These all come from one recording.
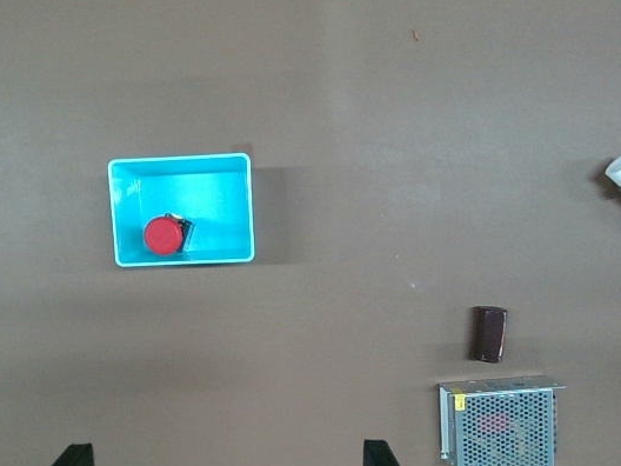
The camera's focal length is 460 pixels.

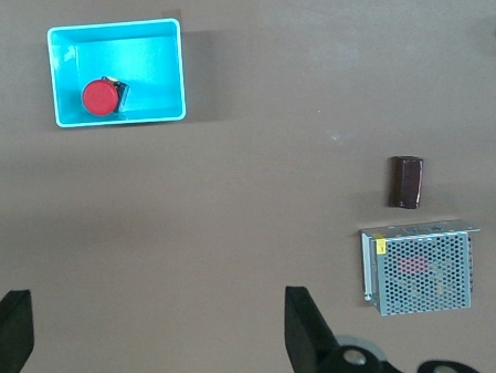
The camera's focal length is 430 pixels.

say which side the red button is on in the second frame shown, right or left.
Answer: left
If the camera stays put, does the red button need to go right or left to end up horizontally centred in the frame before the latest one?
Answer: right
